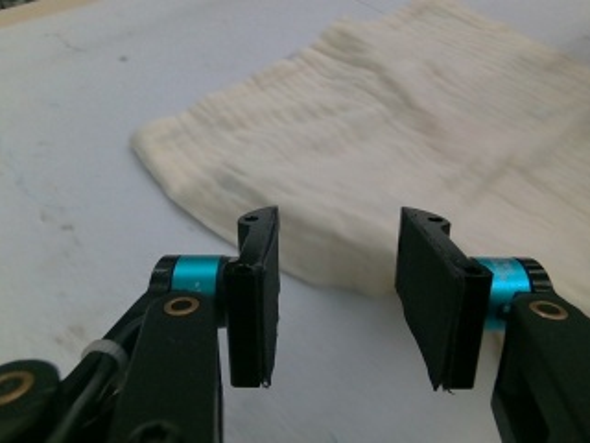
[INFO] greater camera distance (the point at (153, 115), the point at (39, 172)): The point at (153, 115)
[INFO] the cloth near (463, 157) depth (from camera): 224 millimetres
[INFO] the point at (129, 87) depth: 257 millimetres
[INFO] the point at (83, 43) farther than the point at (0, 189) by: 90 millimetres
